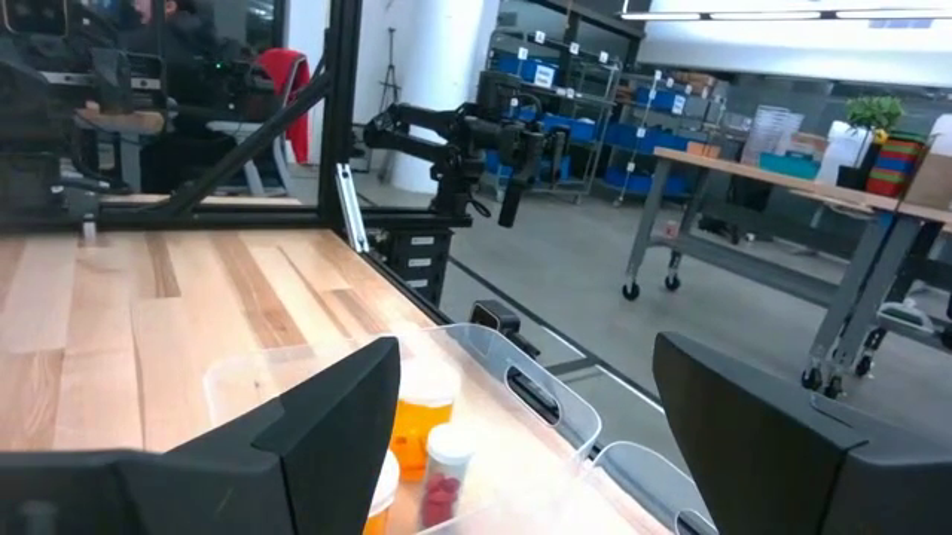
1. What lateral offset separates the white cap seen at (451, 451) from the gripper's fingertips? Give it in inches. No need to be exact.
Around 1 inch to the left.
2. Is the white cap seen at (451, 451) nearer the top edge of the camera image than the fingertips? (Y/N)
N.
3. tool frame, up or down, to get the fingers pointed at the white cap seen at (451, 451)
Shift down.
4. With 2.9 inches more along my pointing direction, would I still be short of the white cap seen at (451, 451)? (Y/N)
Y
